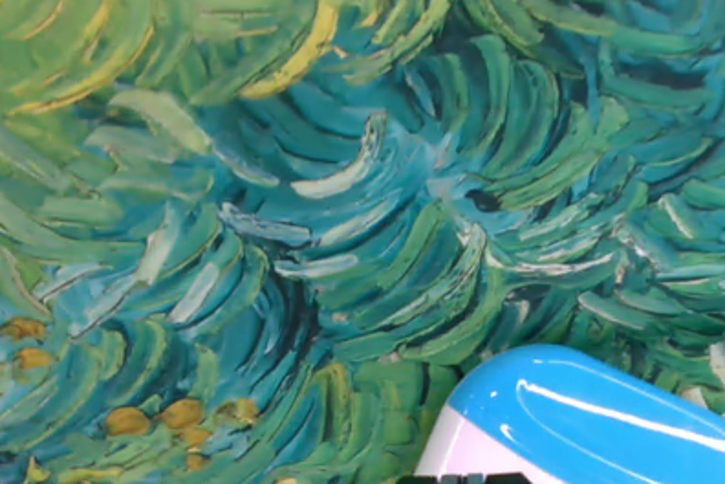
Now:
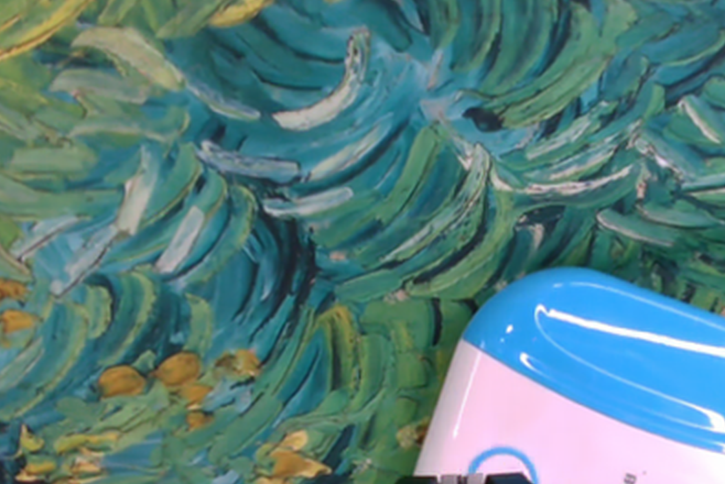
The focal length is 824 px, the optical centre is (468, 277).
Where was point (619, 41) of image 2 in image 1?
[611, 140]
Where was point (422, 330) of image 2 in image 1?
[410, 391]
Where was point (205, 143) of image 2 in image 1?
[226, 205]
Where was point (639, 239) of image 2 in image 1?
[615, 321]
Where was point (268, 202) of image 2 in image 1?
[279, 263]
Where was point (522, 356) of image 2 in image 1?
[501, 426]
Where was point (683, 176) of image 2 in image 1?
[658, 267]
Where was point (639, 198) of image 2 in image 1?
[617, 284]
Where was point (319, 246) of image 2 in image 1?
[322, 307]
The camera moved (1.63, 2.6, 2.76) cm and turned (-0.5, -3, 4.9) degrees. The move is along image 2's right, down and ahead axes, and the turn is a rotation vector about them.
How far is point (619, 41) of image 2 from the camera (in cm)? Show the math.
Match in image 1: (611, 140)
Lens distortion: small
With the camera's turn undone = (611, 140) rotated by (0.5, 3, -4.9) degrees = (643, 117)
Parallax in y = 117 - 41 = 76 px
Pixels from centre = 117 - 277 = -160 px
Depth = (focal length * move down - pixels from centre * move ahead) / parallax = (824 * 2.6 - (-160) * 2.76) / 76 = (2142.4 - (-441.6)) / 76 = 2584 / 76 = 34.0 cm
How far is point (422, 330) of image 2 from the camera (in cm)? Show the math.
Match in image 1: (410, 391)
Lens distortion: small
With the camera's turn undone = (410, 391) rotated by (0.5, 3, -4.9) degrees = (463, 386)
Parallax in y = 386 - 330 = 56 px
Pixels from centre = 386 - 277 = 109 px
Depth = (focal length * move down - pixels from centre * move ahead) / parallax = (824 * 2.6 - 109 * 2.76) / 56 = (2142.4 - 300.84) / 56 = 1841.56 / 56 = 32.9 cm
